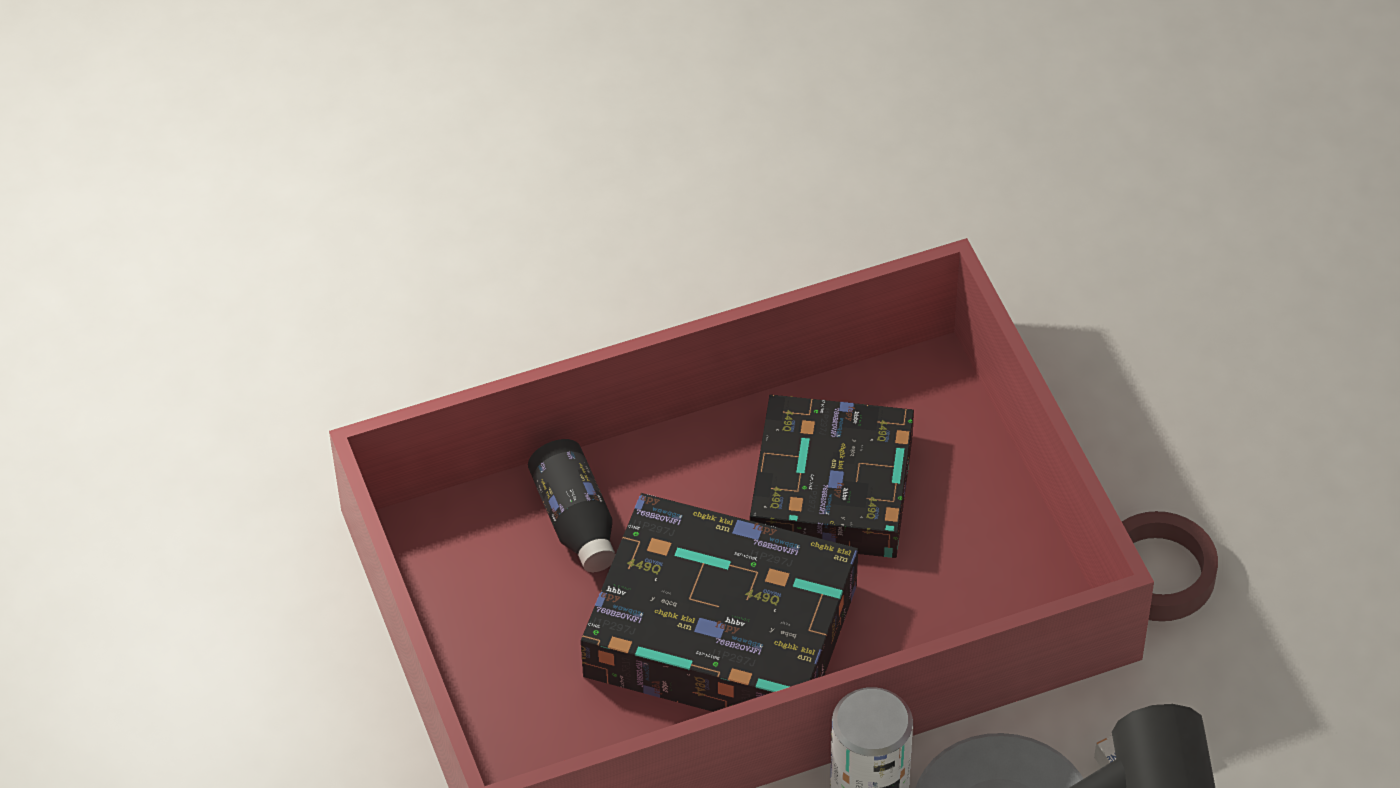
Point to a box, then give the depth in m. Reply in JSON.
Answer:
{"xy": [834, 471], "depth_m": 3.271}

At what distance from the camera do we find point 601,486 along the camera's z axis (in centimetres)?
331.5

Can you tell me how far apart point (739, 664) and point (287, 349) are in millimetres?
571

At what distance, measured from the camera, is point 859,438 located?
3.29 meters

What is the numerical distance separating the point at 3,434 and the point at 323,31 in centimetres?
55.7

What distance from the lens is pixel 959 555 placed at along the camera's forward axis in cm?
326.5

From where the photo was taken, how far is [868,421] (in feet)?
10.84

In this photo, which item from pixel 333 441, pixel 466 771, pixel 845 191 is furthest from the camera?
pixel 845 191

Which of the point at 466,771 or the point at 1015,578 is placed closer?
the point at 466,771

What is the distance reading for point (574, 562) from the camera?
326.6 centimetres

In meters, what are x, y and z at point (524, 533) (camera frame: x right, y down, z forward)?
(-0.156, 0.124, 3.285)

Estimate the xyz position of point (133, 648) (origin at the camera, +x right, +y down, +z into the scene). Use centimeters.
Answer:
(-49.2, 22.1, 322.0)

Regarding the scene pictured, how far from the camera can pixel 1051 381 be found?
133.20 inches

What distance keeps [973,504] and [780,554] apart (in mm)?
205

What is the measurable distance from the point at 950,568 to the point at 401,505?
0.49 meters

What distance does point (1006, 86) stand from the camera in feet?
11.81

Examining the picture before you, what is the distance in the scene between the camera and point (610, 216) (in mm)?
3508

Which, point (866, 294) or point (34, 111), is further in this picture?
point (34, 111)
